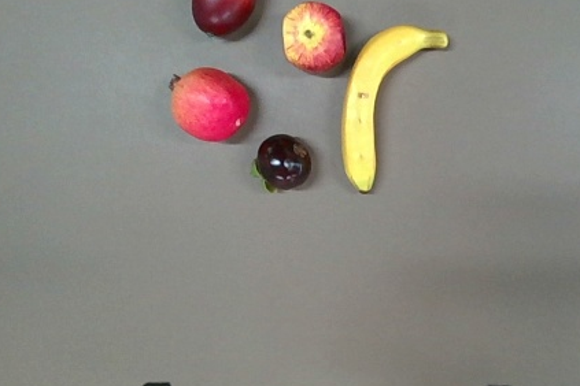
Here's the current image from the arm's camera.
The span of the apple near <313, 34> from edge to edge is 6 centimetres.
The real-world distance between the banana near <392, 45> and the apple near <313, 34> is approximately 9 centimetres.
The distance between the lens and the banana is 56 centimetres.
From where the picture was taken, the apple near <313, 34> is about 53 centimetres away.
